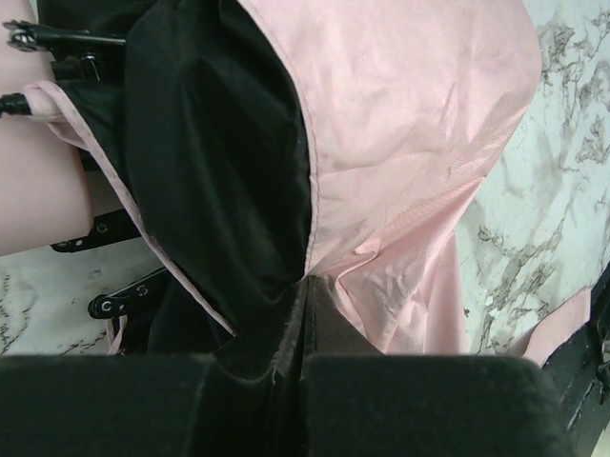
The camera is separated from the surface at (269, 168) by 93 mm.
From the viewpoint of this photo, the surface at (222, 143) is 96 mm away.
The photo places the surface at (272, 111) at a depth of 87 mm.
